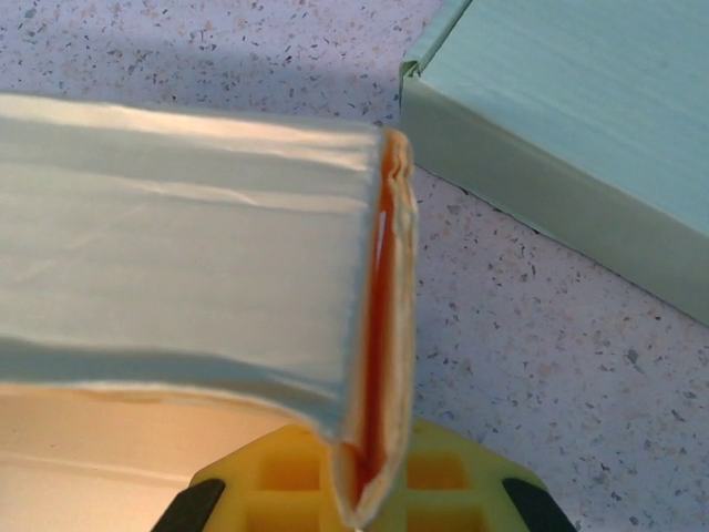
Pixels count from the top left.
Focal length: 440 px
1. Roughly how far is the spot at pixel (x=131, y=498) from the spot at pixel (x=206, y=161) in the actual scene? Measure in centimetres. No need to be exact.
Approx. 11 centimetres
2. Quick one: the spot at pixel (x=206, y=161) or the spot at pixel (x=382, y=40), which is farther out from the camera?
The spot at pixel (x=382, y=40)
3. How far off is the spot at pixel (x=363, y=137) from the spot at pixel (x=545, y=239)? Measure in centimetres. No need to be exact.
Approx. 8 centimetres
4. quick check: the spot at pixel (x=34, y=410) or the spot at pixel (x=461, y=114) closer to cam?
The spot at pixel (x=461, y=114)
